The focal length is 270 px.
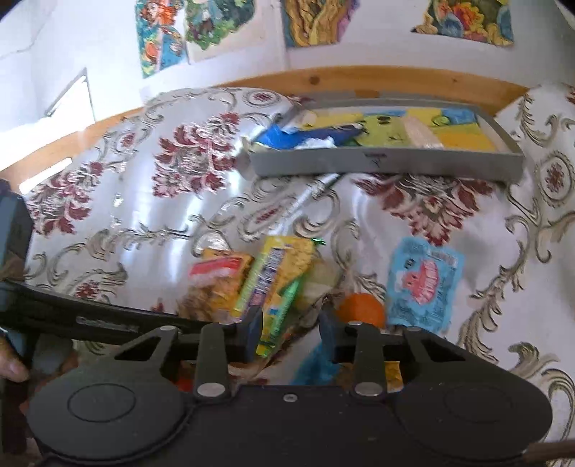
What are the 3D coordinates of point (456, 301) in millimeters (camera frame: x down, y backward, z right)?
(46, -193, 140)

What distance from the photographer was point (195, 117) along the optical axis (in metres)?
0.424

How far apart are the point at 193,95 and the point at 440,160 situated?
1.514 ft

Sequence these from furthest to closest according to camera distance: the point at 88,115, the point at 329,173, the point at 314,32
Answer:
1. the point at 88,115
2. the point at 314,32
3. the point at 329,173

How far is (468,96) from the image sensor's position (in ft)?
1.185

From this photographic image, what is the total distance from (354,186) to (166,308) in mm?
236

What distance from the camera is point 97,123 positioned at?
472mm

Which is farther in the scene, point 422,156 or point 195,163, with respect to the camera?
point 195,163

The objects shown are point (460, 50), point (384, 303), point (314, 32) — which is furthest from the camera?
point (314, 32)

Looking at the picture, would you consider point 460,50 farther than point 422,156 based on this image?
Yes

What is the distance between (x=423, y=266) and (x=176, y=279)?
0.807ft

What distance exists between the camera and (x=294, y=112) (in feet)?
1.558

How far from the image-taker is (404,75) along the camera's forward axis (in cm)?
40.1

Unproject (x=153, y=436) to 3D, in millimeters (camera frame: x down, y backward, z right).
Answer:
(36, -37, -26)

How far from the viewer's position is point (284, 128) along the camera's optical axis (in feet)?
1.420

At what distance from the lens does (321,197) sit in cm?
29.0

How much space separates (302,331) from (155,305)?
0.151 m

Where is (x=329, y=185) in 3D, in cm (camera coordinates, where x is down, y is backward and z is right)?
(-7.1, -30.4, 4.4)

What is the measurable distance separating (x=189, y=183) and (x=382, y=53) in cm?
47.8

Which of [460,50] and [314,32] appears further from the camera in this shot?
[314,32]

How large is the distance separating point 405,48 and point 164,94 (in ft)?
1.742

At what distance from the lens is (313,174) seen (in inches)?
13.21

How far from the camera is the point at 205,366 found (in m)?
0.064
